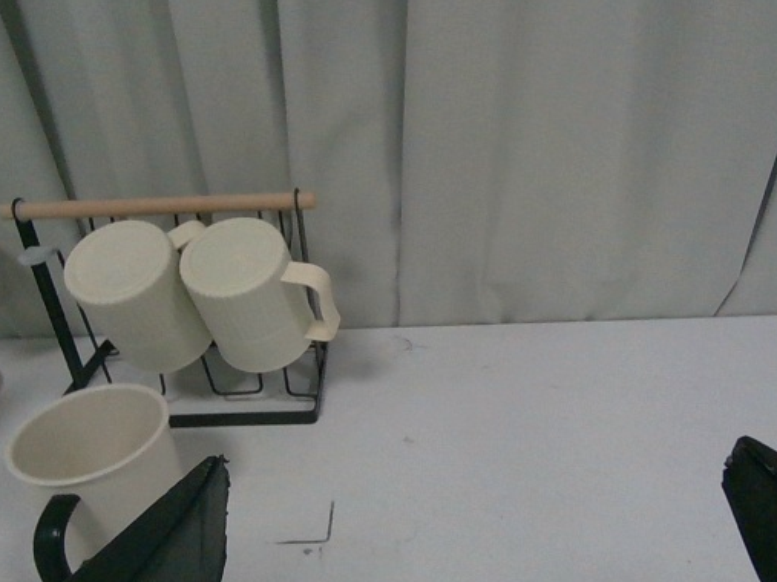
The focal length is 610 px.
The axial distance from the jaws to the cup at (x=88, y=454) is 23.7 cm.
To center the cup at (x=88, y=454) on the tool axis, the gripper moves 22.3 cm to the left and 21.5 cm down.
